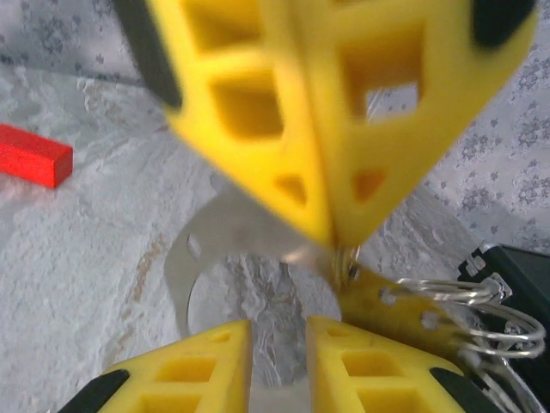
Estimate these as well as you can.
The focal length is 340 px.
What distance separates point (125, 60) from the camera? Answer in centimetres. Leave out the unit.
51.1
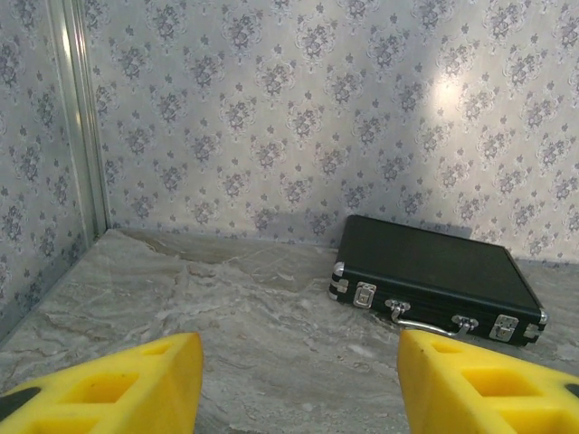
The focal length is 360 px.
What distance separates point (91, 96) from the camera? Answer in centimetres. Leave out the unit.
59.1
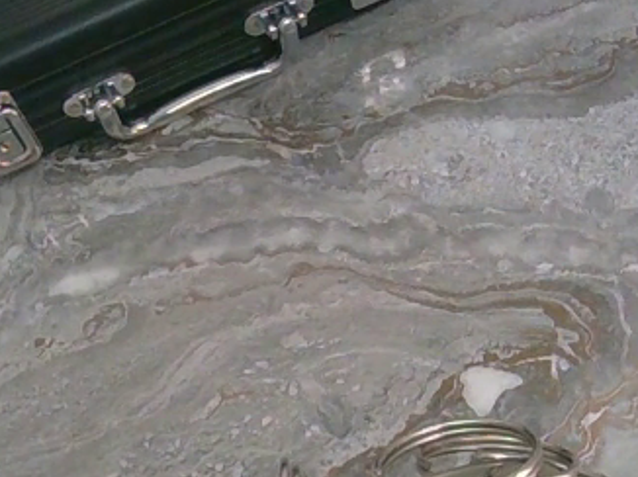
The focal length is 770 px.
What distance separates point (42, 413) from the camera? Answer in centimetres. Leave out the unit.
30.4
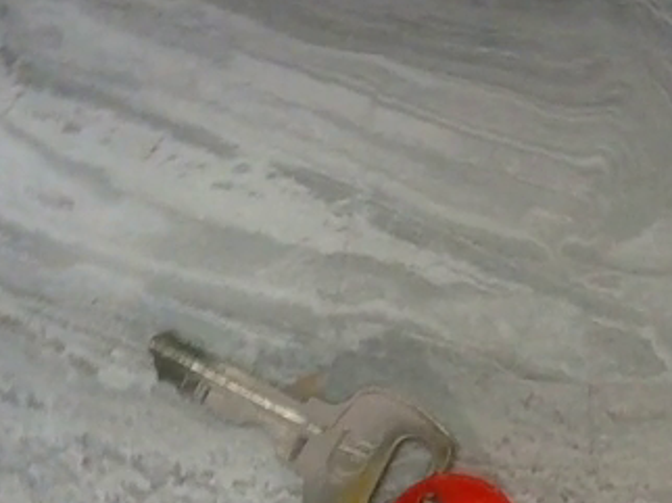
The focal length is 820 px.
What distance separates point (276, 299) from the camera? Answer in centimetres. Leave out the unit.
13.5
